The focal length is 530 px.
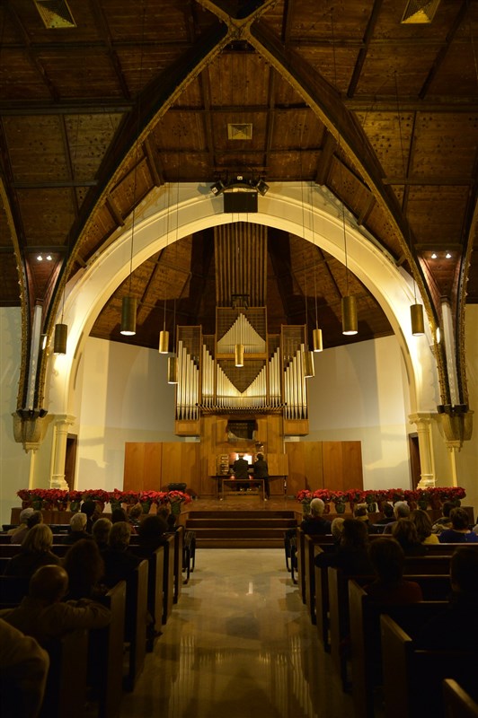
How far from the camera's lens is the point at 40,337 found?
406 inches

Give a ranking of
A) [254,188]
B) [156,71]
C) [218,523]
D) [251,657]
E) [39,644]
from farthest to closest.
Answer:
[254,188] → [218,523] → [156,71] → [251,657] → [39,644]

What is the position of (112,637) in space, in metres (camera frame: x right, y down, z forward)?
(-0.66, 1.46, 2.76)

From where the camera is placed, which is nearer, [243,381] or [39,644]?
[39,644]

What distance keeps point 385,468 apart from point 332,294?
16.3 feet

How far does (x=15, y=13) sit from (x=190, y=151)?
5213 millimetres

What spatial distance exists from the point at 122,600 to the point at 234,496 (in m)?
9.88

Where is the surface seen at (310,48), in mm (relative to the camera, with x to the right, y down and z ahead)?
(1056, -4603, 7793)

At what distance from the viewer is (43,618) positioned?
7.10 ft

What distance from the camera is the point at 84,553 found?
2719 millimetres

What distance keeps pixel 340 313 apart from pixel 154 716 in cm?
1315

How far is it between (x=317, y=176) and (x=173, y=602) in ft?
33.3

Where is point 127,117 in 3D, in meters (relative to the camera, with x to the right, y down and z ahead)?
(-1.79, -3.88, 8.45)

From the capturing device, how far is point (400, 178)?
8844mm

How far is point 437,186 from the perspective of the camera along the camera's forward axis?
8938mm

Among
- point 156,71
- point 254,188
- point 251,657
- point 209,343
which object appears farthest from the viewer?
point 209,343

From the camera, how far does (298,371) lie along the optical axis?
14.1 m

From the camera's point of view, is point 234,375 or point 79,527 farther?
point 234,375

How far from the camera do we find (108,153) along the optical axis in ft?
29.0

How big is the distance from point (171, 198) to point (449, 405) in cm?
786

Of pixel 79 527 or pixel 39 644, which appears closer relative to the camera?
pixel 39 644

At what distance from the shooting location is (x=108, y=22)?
7.11 meters

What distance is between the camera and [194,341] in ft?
47.8
